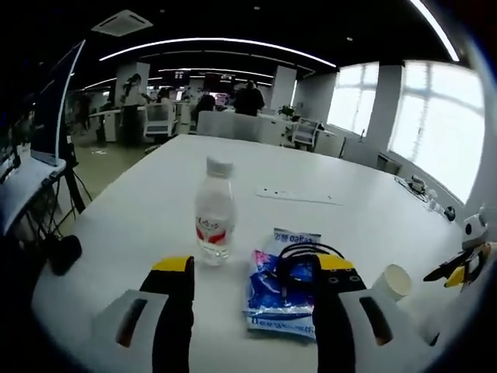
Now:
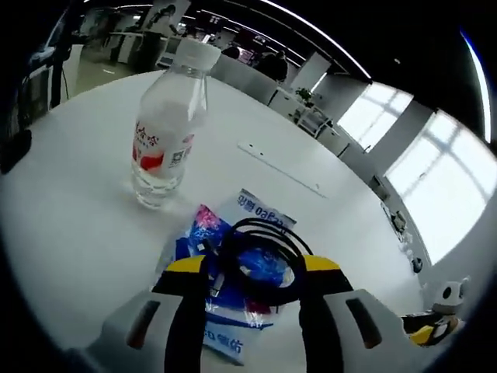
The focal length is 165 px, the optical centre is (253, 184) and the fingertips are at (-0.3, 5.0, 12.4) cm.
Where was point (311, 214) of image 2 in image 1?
[332, 223]
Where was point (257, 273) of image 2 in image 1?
[305, 278]
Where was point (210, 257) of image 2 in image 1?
[273, 279]
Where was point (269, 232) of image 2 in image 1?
[305, 250]
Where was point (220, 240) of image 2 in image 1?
[274, 267]
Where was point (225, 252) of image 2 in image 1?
[280, 273]
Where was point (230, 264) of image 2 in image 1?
[286, 279]
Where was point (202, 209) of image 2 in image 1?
[255, 253]
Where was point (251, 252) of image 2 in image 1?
[297, 268]
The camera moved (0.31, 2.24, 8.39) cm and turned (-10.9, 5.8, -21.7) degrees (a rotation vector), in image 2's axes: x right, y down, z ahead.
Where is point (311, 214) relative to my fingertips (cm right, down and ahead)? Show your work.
In image 1: (332, 223)
Lens distortion: too large to triangulate
Depth: about 34.1 cm
Right of the camera: about 12.7 cm
Down from the camera: about 6.6 cm
Offset = (right, down, depth) - fingertips = (12.7, 6.6, 34.1) - (-0.3, 5.0, 12.4) = (13.0, 1.6, 21.7) cm
If I closed now, would that point be between the fingertips? no
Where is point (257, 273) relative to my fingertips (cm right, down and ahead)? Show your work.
In image 1: (305, 278)
Lens distortion: too large to triangulate
Depth: about 15.0 cm
Right of the camera: about 0.4 cm
Down from the camera: about 9.0 cm
Offset = (right, down, depth) - fingertips = (0.4, 9.0, 15.0) - (-0.3, 5.0, 12.4) = (0.7, 4.0, 2.6) cm
If I closed now, would that point be between the fingertips? no
